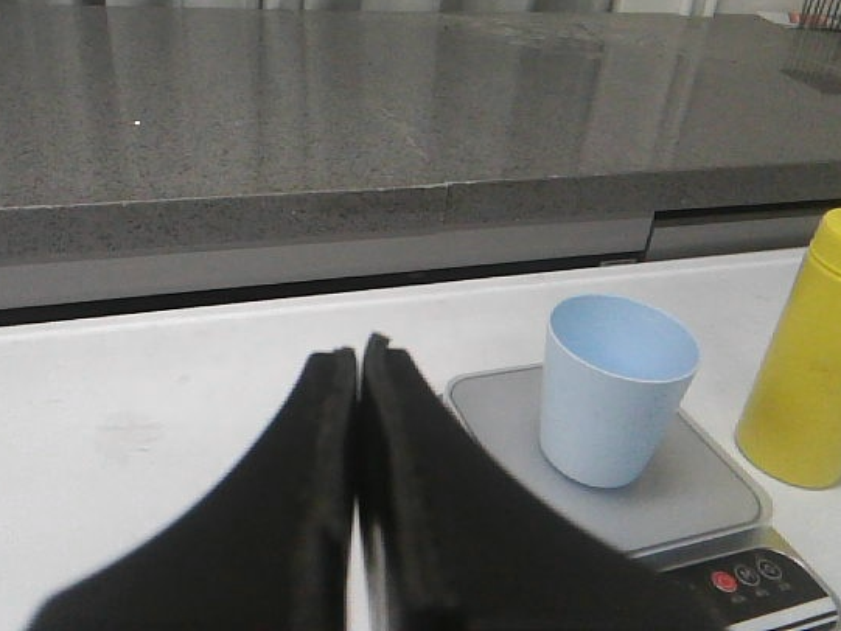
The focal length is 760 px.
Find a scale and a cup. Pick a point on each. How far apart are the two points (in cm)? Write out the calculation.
Scale: pixel (692, 518), depth: about 39.1 cm
Cup: pixel (627, 412), depth: about 36.4 cm
Difference across the image: about 7.4 cm
Depth difference = 39.1 - 36.4 = 2.7 cm
Total distance = sqrt(difference across the image^2 + depth difference^2) = sqrt(7.4^2 + 2.7^2) = 7.9 cm
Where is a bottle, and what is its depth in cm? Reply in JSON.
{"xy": [796, 425], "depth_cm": 44.6}
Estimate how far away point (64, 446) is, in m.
0.453
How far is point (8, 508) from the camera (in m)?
0.410
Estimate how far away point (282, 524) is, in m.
0.071
